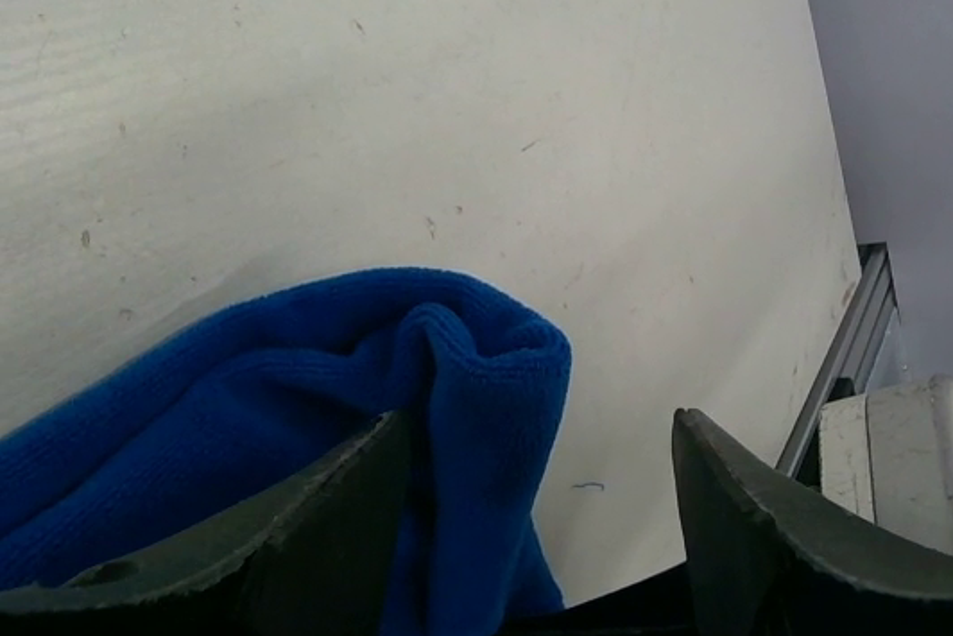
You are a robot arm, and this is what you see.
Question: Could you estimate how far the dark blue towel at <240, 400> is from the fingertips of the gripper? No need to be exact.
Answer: 8 centimeters.

